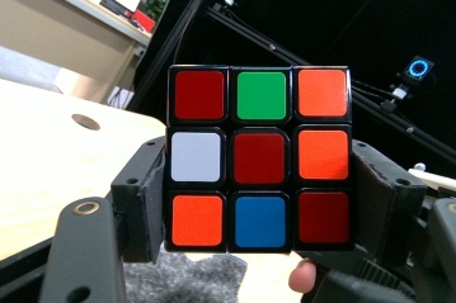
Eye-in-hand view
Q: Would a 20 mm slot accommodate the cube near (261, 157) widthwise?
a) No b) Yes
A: a)
